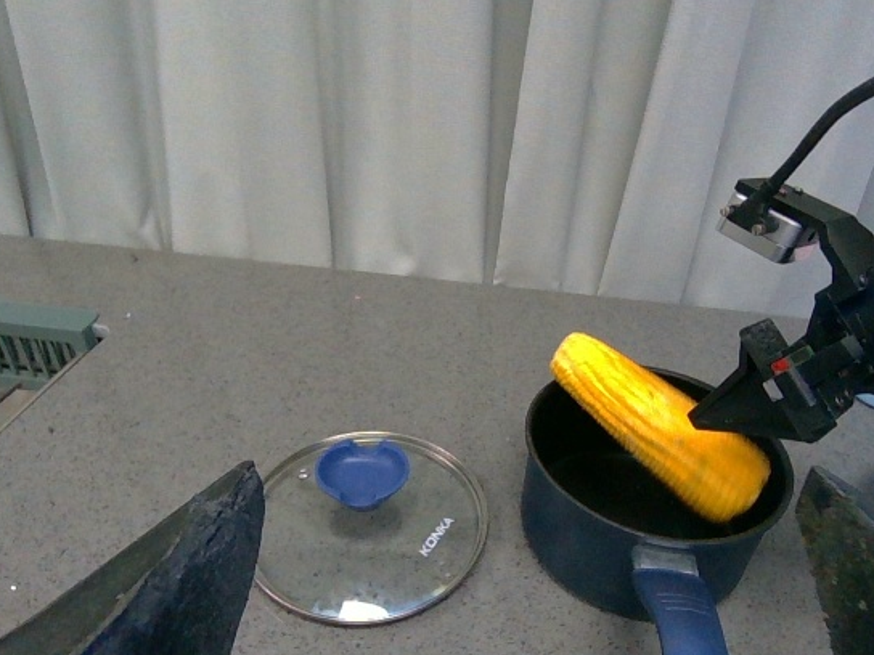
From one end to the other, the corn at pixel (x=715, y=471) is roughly 0.155 metres.
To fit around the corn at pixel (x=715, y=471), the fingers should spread 0.050 metres.
